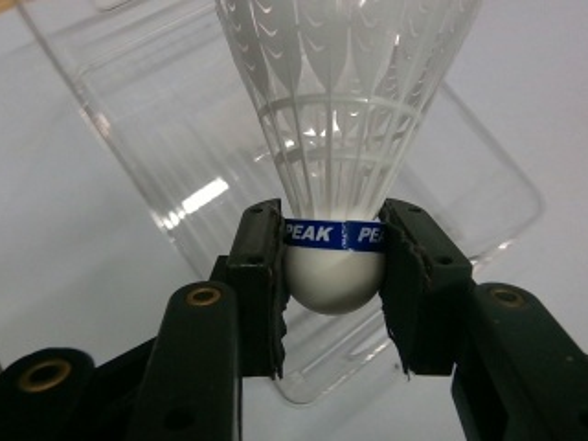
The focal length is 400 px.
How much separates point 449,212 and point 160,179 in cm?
19.4

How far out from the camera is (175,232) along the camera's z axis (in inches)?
9.84

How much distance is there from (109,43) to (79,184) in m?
0.11

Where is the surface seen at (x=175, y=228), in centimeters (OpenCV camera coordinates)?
(-7.5, 0.5, 25.1)

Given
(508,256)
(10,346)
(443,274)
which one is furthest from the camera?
(508,256)

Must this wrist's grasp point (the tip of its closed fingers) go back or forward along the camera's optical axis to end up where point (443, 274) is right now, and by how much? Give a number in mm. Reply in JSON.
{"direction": "back", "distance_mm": 43}

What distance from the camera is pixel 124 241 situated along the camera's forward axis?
24.6 centimetres

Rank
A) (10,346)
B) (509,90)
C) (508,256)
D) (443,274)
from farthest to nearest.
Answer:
1. (509,90)
2. (508,256)
3. (10,346)
4. (443,274)

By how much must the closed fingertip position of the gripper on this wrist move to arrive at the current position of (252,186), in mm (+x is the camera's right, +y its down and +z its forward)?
(-37, -30, 149)

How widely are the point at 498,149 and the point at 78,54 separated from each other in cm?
30.7

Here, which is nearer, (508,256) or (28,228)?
(28,228)

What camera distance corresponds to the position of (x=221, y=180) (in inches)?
10.30

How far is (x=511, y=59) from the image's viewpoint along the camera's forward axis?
0.31m

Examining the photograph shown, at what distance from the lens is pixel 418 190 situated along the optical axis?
10.76 inches

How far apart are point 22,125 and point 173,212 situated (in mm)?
117

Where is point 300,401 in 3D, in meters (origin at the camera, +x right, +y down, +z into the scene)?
(0.004, 0.105, 0.231)

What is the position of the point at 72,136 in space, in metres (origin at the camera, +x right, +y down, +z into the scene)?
(-0.146, -0.055, 0.261)

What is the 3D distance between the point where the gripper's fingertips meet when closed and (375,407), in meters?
0.16

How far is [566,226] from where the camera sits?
0.913ft

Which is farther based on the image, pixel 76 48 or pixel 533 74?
pixel 533 74

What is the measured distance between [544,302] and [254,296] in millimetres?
259

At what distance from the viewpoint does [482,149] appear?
28.7 centimetres

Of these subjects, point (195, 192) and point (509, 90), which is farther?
point (509, 90)

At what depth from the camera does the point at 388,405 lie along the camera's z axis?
0.776 feet

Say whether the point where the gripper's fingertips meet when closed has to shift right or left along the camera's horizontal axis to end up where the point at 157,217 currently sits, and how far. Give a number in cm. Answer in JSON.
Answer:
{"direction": "left", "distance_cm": 9.6}

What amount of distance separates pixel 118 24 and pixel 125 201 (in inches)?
5.30

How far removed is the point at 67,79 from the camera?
0.888 feet
